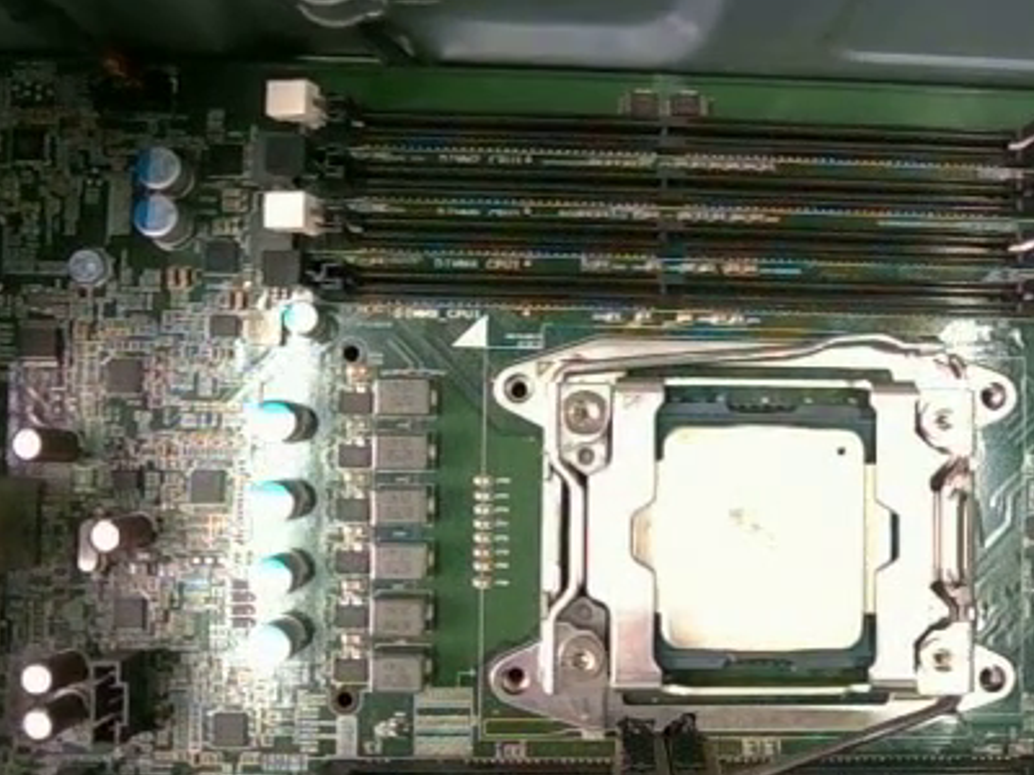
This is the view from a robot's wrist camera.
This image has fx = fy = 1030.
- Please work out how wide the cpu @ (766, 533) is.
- 4.4 centimeters or so.
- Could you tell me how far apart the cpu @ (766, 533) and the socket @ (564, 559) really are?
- That's roughly 3.9 centimeters.
